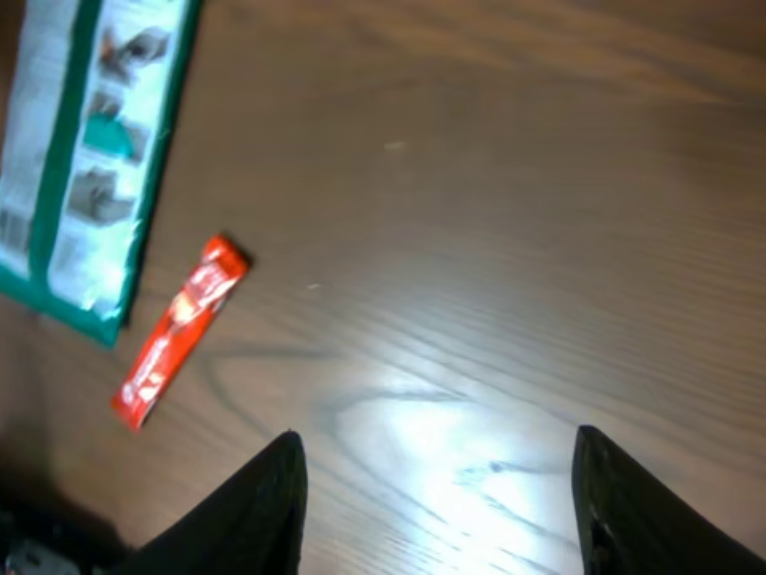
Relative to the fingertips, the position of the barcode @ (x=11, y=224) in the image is higher.
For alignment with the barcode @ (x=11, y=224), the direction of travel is left.
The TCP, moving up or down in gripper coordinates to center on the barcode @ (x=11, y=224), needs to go 4.1 cm down.
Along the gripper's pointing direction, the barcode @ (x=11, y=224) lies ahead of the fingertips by 27.6 cm.
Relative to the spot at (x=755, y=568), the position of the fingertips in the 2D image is higher.
